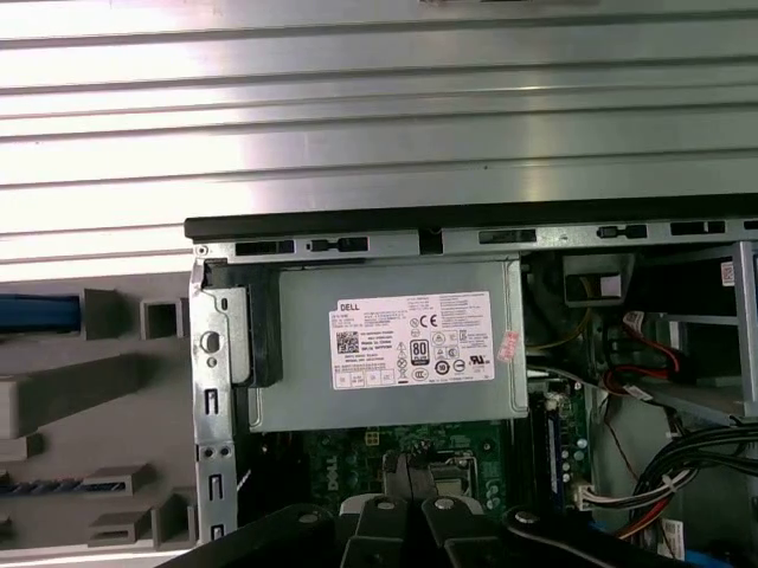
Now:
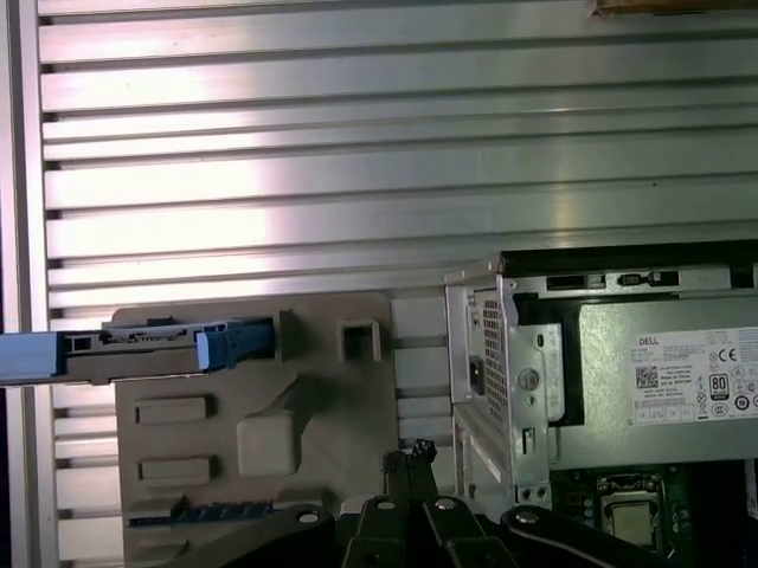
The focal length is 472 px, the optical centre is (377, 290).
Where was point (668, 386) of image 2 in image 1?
[369, 351]
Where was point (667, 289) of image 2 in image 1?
[356, 255]
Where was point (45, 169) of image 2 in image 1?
out of view
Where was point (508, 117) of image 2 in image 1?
[334, 102]
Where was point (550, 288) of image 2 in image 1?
[239, 253]
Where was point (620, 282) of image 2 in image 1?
[308, 247]
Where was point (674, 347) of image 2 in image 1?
[375, 313]
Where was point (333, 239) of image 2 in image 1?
[160, 221]
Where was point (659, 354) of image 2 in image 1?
[359, 320]
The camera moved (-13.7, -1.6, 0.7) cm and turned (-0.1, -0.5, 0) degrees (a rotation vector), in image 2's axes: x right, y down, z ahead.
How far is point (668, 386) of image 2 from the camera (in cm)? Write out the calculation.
Same point in image 1: (369, 351)
Lens distortion: small
Corrected for the turn = (369, 351) rotated by (0.1, 0.5, 0) degrees = (373, 350)
Shift in x = 373 - 668 = -295 px
Pixels from centre = 373 - 377 = -4 px
Depth = (focal length * move right - pixels from centre * move ahead) / shift = (472 * (-13.7) - (-4) * 0.7) / (-295) = (-6466.4 - (-2.8)) / (-295) = -6463.6 / (-295) = 21.9 cm
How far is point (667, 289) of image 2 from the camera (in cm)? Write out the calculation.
Same point in image 1: (356, 255)
Lens distortion: small
Corrected for the turn = (356, 255) rotated by (0.1, 0.5, 0) degrees = (360, 254)
Shift in x = 360 - 667 = -307 px
Pixels from centre = 360 - 377 = -17 px
Depth = (focal length * move right - pixels from centre * move ahead) / shift = (472 * (-13.7) - (-17) * 0.7) / (-307) = (-6466.4 - (-11.9)) / (-307) = -6454.5 / (-307) = 21.0 cm
